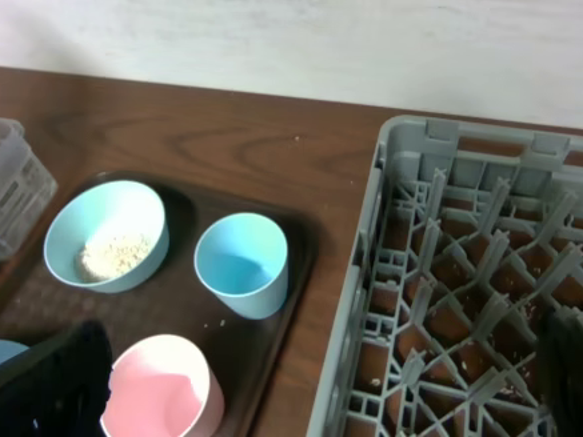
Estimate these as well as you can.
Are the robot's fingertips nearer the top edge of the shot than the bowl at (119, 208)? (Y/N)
N

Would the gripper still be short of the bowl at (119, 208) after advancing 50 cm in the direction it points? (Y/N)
N

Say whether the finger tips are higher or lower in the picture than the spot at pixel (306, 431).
higher

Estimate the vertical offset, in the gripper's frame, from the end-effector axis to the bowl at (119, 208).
down: 13.7 cm

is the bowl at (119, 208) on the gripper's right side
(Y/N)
N

